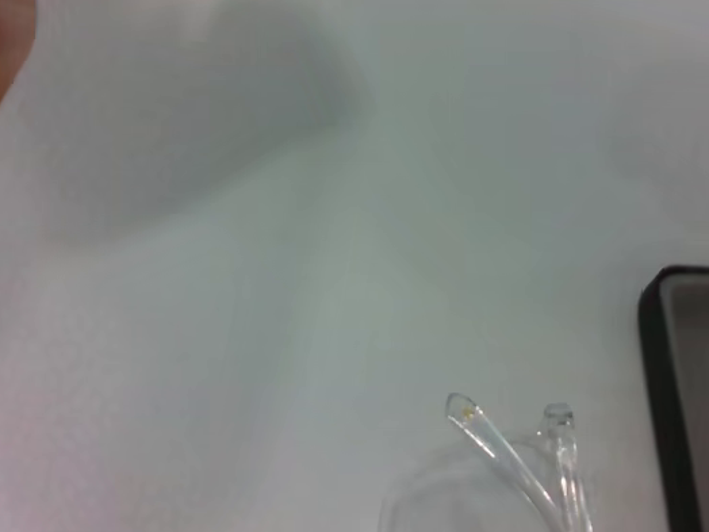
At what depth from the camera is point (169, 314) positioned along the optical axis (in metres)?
0.230

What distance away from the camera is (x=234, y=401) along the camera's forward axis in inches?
8.65

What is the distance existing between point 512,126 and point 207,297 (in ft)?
0.379

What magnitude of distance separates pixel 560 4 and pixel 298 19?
9.7 centimetres

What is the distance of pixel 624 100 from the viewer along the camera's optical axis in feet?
0.923

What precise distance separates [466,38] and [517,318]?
0.110 metres

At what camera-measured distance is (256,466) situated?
0.212m

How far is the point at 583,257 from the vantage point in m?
0.249

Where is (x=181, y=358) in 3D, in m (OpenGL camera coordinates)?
(-0.047, -0.025, -0.225)

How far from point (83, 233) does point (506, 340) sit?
0.410 ft

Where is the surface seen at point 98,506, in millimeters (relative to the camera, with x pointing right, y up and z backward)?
(-62, -59, -204)

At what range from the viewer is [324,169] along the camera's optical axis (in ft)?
0.843

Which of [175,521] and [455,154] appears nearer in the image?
[175,521]

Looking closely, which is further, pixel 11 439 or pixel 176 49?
pixel 176 49

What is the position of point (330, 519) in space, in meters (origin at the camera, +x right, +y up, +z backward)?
(-0.006, -0.064, -0.206)

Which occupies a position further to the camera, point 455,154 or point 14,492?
point 455,154

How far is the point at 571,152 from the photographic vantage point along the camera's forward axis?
0.269 meters

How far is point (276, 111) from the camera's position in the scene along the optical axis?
0.267m

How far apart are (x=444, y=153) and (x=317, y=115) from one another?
4.3cm

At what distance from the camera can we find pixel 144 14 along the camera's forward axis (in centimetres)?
28.4

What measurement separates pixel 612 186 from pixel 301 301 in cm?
10.9
